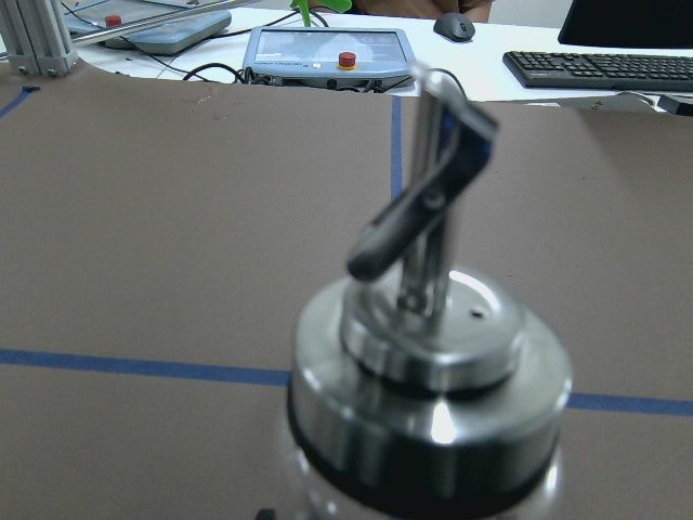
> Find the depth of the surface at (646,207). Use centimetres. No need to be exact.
The camera is 43 cm from the surface at (646,207).
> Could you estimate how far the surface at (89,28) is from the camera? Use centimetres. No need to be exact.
Looks like 91 cm.
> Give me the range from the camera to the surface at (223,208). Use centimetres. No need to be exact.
The surface at (223,208) sits about 40 cm away.
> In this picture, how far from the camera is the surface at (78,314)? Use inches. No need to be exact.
12 in, roughly.
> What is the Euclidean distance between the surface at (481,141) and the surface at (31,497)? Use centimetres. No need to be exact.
Somewhere around 25 cm.
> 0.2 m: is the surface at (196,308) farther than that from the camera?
yes
